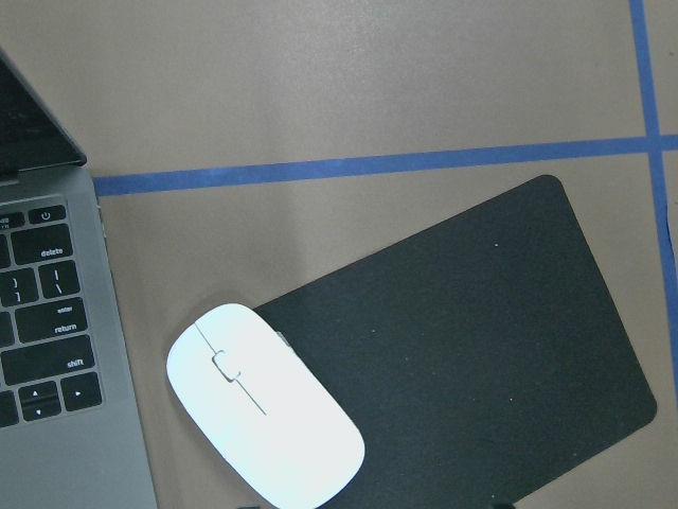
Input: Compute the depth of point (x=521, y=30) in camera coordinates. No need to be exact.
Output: About 29 cm.
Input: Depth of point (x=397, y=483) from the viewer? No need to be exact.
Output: About 27 cm.
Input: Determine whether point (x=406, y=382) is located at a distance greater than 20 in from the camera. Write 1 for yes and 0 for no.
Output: 0
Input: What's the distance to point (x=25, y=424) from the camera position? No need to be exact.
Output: About 24 cm.
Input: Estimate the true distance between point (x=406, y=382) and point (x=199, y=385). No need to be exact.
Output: About 11 cm.
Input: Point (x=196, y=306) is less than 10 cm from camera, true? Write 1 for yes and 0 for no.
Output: 0
